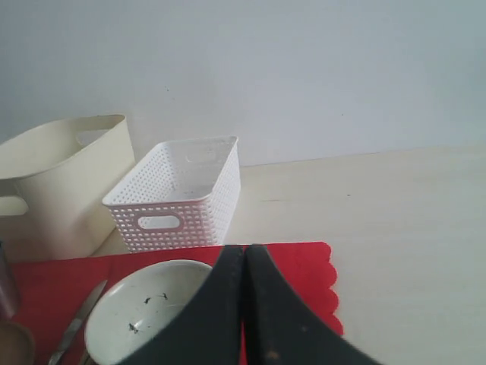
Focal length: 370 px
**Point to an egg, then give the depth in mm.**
Not in this picture.

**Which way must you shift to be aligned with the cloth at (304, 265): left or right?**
right

